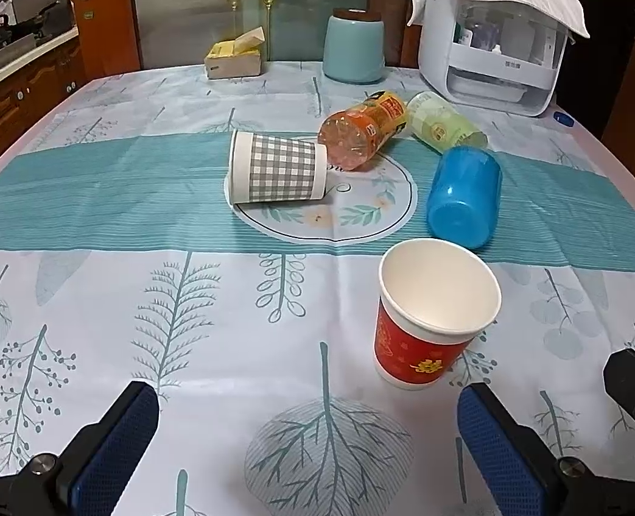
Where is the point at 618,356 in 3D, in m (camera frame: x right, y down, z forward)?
(0.109, 0.033, 0.099)

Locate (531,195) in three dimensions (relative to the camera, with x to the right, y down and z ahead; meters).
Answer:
(0.267, -0.082, 0.411)

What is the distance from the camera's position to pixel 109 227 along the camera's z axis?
32.7 centimetres

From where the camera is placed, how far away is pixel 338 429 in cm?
20.7

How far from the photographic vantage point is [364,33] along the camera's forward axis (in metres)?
0.562

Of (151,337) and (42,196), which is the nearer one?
(151,337)

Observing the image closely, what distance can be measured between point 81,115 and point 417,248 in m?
0.630

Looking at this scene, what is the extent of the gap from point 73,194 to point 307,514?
40.6 centimetres

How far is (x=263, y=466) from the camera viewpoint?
18.9cm

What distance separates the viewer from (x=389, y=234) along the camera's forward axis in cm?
33.7

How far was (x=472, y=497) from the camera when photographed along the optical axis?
6.98 inches

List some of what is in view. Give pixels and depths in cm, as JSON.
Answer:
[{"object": "grey checked paper cup", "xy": [279, 168], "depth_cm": 31.6}, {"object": "blue plastic cup", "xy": [464, 198], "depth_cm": 29.8}, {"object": "orange bottle", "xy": [367, 128], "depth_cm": 37.4}, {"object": "pale green bottle", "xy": [443, 122], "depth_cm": 41.9}, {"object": "blue-green jar", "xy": [355, 49], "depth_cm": 58.3}, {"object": "yellow tissue box", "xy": [236, 55], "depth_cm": 60.7}]

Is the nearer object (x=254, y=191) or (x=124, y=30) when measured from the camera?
(x=254, y=191)

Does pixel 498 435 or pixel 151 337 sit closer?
pixel 498 435

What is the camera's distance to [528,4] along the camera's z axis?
0.426m

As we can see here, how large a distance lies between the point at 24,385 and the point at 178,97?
516mm

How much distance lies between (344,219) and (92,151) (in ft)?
1.201

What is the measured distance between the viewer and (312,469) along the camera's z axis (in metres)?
0.191
